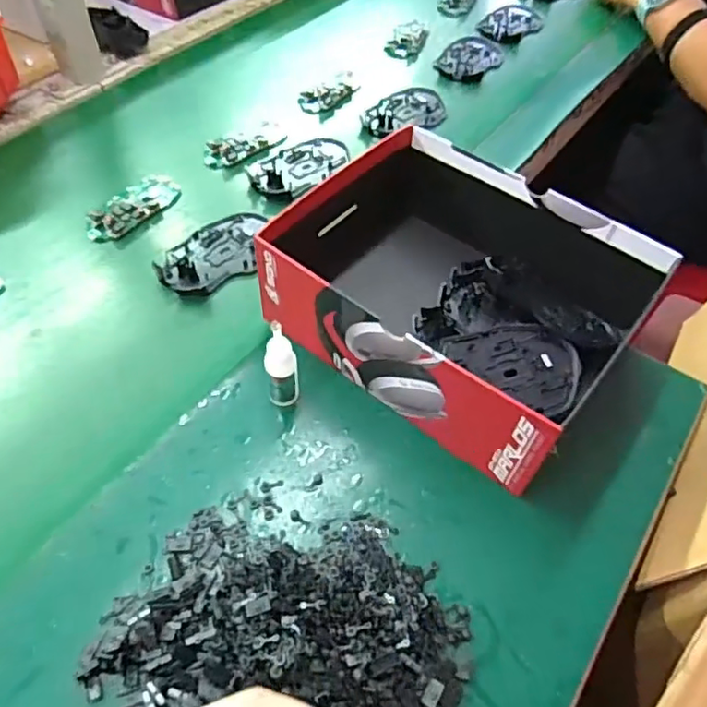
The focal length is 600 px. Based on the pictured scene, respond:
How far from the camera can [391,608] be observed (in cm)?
34.2

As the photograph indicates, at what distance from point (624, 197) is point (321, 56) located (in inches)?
20.22

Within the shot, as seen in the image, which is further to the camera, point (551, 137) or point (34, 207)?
point (551, 137)

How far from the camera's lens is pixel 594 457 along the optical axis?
1.384ft

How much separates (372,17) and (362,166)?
48.6 cm

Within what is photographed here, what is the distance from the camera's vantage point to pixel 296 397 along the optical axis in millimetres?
433

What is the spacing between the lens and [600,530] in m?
0.388

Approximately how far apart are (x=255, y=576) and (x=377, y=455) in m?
0.115

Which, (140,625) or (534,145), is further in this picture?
(534,145)

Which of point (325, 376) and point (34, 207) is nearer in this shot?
point (325, 376)

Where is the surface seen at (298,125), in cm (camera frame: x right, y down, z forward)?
(-6.5, -26.9, 70.3)

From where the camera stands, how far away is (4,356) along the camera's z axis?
46.3cm

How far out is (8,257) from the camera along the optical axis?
53.4 centimetres

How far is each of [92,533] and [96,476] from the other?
0.041m

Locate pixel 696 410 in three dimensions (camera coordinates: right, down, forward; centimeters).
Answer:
(25.7, 4.3, 44.9)

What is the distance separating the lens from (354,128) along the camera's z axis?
0.701 metres

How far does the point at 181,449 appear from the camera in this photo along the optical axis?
40.9 centimetres

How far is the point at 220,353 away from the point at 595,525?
30.1 centimetres

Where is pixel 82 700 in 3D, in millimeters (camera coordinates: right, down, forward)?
(-143, 183, 316)

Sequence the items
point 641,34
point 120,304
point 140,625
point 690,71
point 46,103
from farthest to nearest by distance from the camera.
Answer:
point 641,34 > point 690,71 > point 46,103 > point 120,304 > point 140,625

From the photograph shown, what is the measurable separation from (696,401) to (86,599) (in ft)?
1.453

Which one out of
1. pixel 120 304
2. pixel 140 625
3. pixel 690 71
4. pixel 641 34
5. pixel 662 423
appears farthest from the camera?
pixel 641 34

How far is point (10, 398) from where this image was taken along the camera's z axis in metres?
0.445
